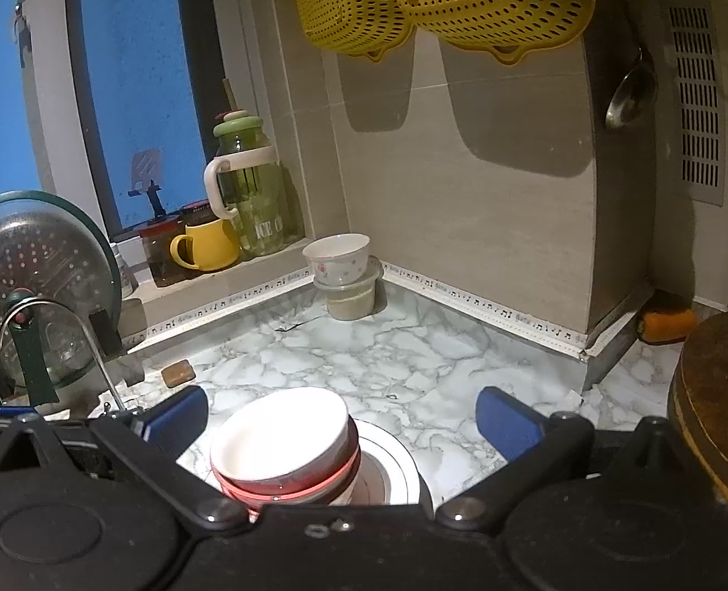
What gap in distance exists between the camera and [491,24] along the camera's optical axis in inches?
12.53

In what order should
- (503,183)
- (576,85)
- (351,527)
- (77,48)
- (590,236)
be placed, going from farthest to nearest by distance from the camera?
(77,48), (503,183), (590,236), (576,85), (351,527)

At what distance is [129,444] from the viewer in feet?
0.238

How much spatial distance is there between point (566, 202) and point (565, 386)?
221 millimetres

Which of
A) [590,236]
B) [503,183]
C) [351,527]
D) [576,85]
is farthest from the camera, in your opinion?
[503,183]

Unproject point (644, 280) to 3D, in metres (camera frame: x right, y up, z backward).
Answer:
(0.433, 0.021, -0.537)

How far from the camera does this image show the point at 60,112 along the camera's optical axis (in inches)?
20.50

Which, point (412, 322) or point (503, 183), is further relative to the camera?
point (412, 322)

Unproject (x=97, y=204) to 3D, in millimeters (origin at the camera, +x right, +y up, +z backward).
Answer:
(-461, 158, -605)

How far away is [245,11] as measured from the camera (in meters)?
0.642

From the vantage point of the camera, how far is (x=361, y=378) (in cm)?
56.6

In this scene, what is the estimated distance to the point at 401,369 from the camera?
0.572m

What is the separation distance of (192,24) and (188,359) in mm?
623

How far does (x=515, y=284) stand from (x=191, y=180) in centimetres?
59.1

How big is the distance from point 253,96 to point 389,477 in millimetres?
697

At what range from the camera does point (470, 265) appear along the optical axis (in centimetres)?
56.7

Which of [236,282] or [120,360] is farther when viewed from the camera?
[236,282]

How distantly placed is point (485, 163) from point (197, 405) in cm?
44.9

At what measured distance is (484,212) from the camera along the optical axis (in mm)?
509

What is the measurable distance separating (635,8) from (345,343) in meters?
0.699

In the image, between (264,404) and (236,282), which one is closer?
(264,404)

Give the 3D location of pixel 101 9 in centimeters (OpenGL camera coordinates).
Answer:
(-46.7, 51.9, -50.5)

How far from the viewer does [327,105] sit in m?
0.698
